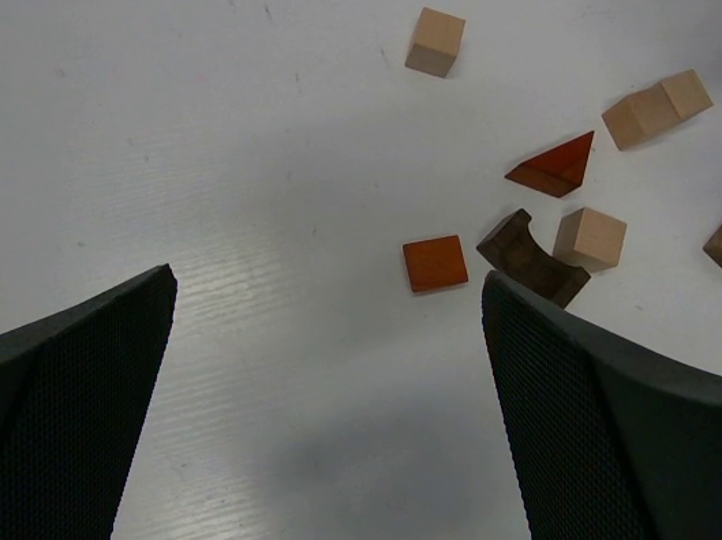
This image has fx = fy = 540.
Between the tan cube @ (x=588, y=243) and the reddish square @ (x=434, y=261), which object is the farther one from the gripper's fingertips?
the tan cube
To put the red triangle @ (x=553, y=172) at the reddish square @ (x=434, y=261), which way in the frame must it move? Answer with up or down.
down
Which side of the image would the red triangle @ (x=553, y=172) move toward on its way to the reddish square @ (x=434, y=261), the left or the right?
left
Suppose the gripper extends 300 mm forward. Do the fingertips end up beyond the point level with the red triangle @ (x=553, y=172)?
yes
